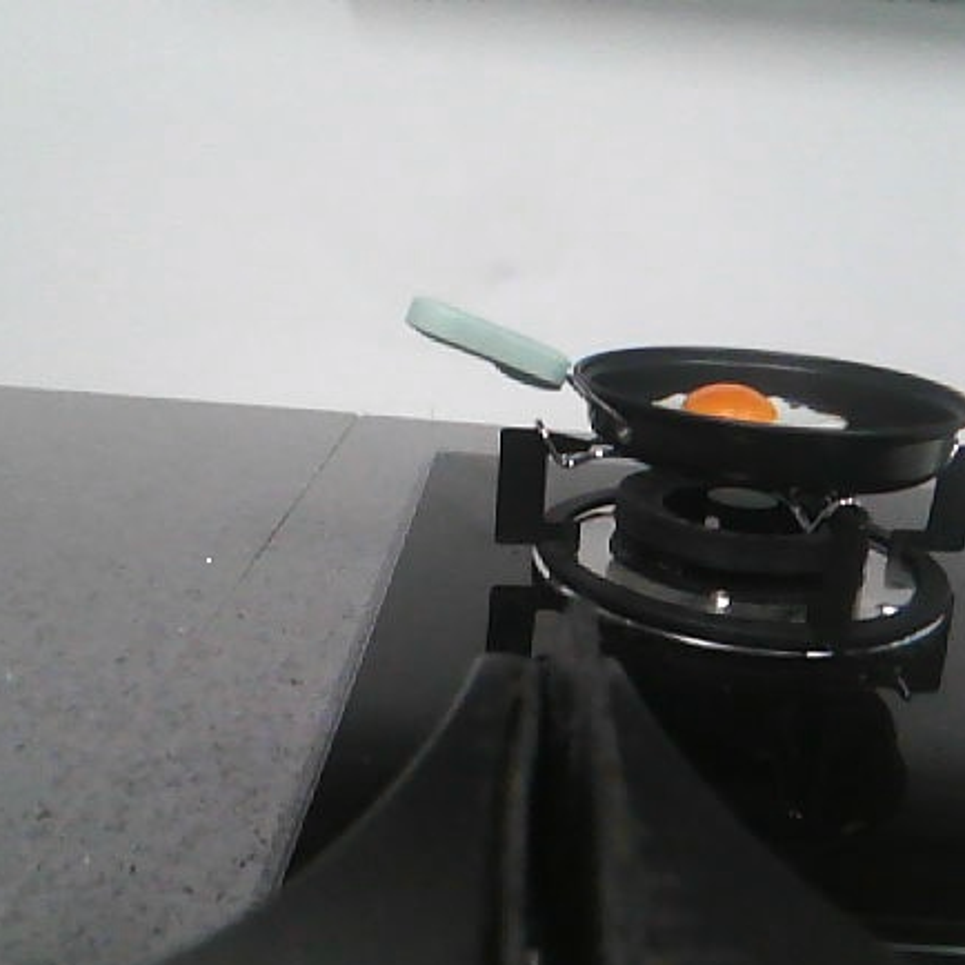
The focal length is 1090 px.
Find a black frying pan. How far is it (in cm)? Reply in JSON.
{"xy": [794, 454], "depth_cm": 38.4}
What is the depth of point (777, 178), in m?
0.698
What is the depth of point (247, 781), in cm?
30.5
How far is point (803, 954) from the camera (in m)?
0.066
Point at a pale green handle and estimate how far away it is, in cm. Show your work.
Position in the image: (485, 339)
Opposite edges: (407, 310), (567, 377)
Size in the image = sqrt((567 - 407)**2 + (377 - 310)**2) = 173 px
Real size ~ 6.4 cm
Depth = focal length * real size / size in the image = 1090 * 6.4 / 173 = 40.3 cm
